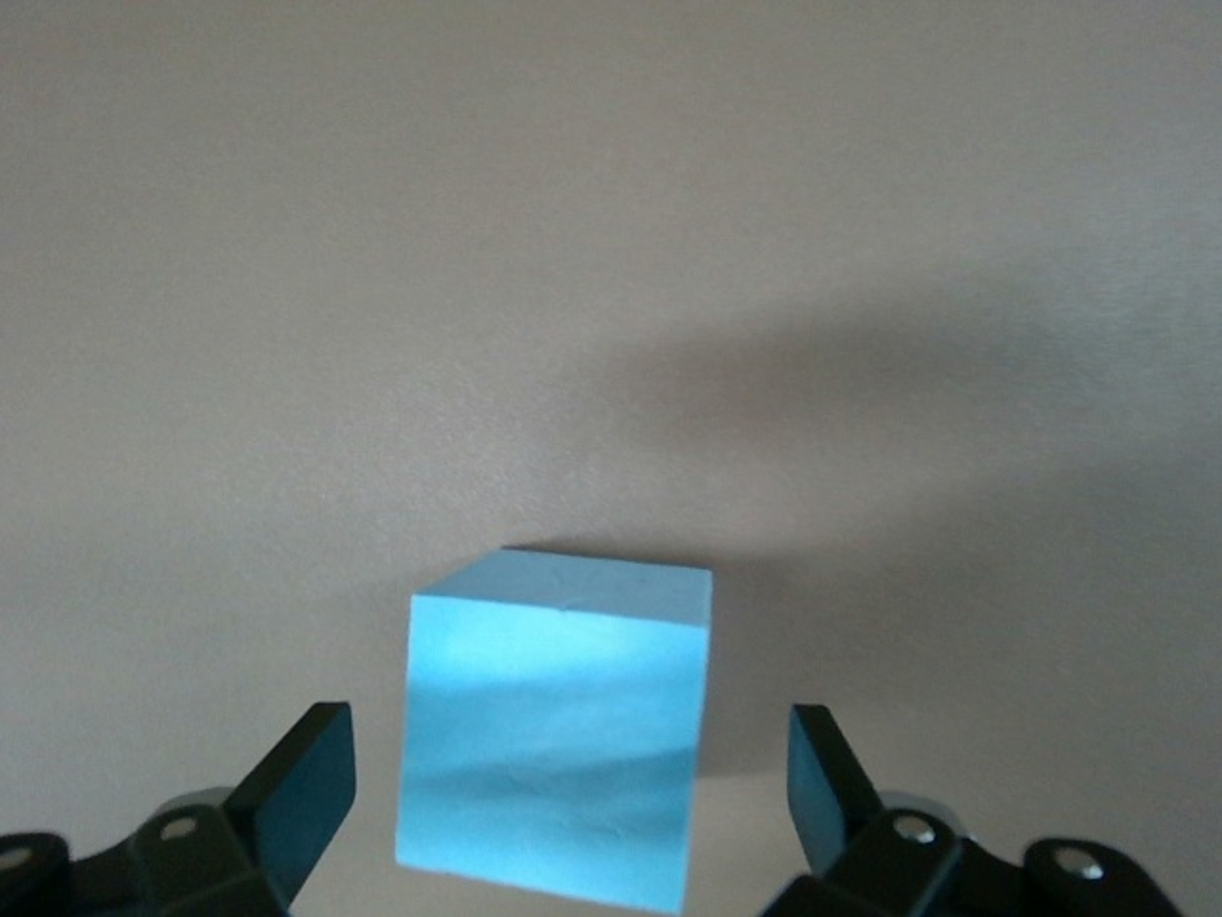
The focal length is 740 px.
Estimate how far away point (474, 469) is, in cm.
21.0
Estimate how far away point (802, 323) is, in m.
0.20
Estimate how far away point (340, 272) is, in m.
0.21
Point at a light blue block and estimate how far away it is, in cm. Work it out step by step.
Position in the image: (558, 667)
Endpoints: (406, 713), (697, 741)
Apparent size = √((697 - 406)² + (741 - 713)²) = 292 px
True size ≈ 6.0 cm
Depth = focal length × true size / apparent size = 740 × 6.0 / 292 = 15.2 cm
